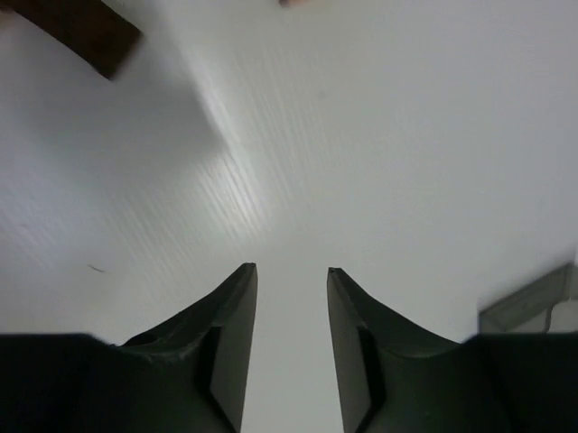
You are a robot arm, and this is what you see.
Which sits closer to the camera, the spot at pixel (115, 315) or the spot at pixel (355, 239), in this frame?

The spot at pixel (115, 315)

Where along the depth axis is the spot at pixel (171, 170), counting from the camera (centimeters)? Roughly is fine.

Roughly 23 centimeters

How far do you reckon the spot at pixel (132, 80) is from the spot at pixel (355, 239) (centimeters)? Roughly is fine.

Roughly 21 centimeters

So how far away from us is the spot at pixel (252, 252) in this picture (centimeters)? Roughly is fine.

Roughly 28 centimeters

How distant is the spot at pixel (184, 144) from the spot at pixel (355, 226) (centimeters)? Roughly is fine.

Roughly 16 centimeters

